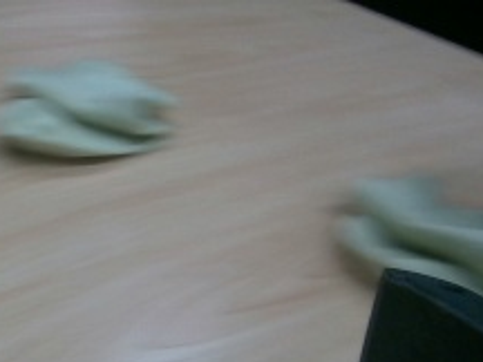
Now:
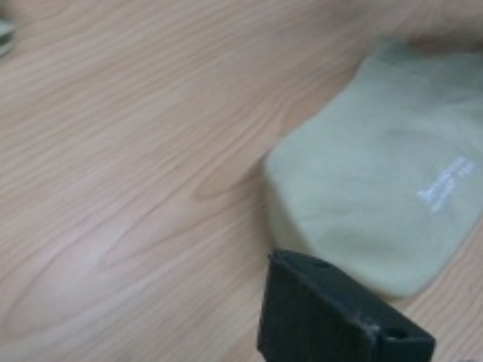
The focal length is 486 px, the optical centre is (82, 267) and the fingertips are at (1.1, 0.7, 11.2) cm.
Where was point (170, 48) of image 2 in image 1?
[292, 162]
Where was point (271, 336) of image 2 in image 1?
out of view
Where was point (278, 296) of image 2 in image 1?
[396, 320]
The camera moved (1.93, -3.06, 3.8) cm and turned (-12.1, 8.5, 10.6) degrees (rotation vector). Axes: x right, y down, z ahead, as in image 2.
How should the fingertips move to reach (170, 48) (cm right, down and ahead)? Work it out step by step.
Same point in image 1: (292, 162)
Lens distortion: small
Corrected for the turn = (292, 162) rotated by (12.1, -8.5, -10.6) degrees = (191, 24)
Parallax in y = 24 - 48 = -24 px
Pixels from centre = 24 - 267 = -243 px
Depth = (focal length * move down - pixels from centre * move ahead) / parallax = (486 * (-3.06) - (-243) * 3.8) / (-24) = (-1487.16 - (-923.4)) / (-24) = -563.76 / (-24) = 23.5 cm
Right of the camera = (x - centre x) * depth / focal length = (170 - 82) * 23.5 / 486 = 4.3 cm
Down from the camera = (y - centre y) * depth / focal length = (48 - 267) * 23.5 / 486 = -10.6 cm
From the fingertips = (right, down, depth) - fingertips = (4.3, -10.6, 23.5) - (1.1, 0.7, 11.2) = (3.2, -11.3, 12.3) cm
Between the fingers? no
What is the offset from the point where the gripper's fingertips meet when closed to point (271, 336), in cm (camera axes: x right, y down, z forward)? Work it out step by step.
Same point in image 1: out of view, so can't triangulate
Depth by eye: about 9.8 cm
Right of the camera = (x - centre x) * depth / focal length = (271 - 82) * 9.8 / 486 = 3.8 cm
Down from the camera = (y - centre y) * depth / focal length = (336 - 267) * 9.8 / 486 = 1.4 cm
From the fingertips = (right, down, depth) - fingertips = (3.8, 1.4, 9.8) - (1.1, 0.7, 11.2) = (2.7, 0.7, -1.4) cm
Between the fingers? maybe
